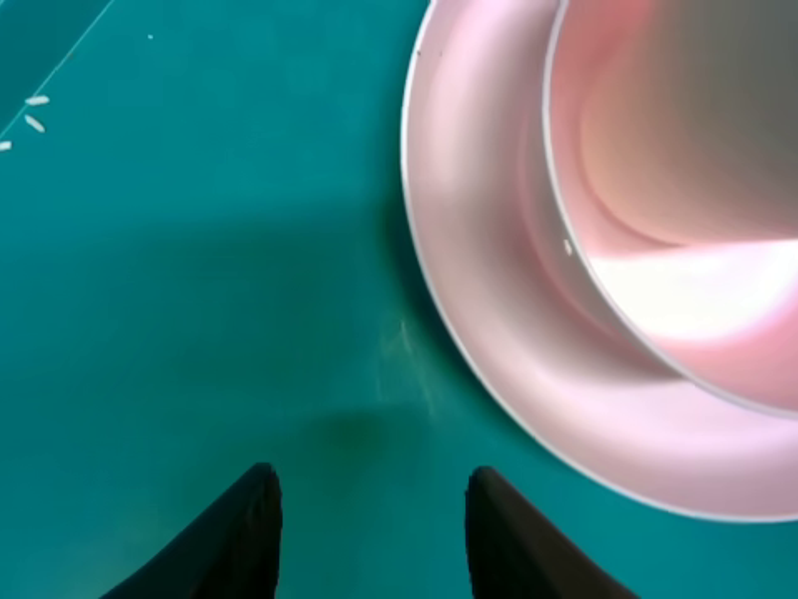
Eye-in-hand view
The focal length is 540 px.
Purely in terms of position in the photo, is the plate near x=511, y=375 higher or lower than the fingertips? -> Higher.
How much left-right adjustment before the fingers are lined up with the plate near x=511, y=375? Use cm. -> Right: 4 centimetres.
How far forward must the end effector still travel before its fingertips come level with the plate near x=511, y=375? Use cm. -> About 5 centimetres.
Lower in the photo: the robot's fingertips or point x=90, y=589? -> Point x=90, y=589.
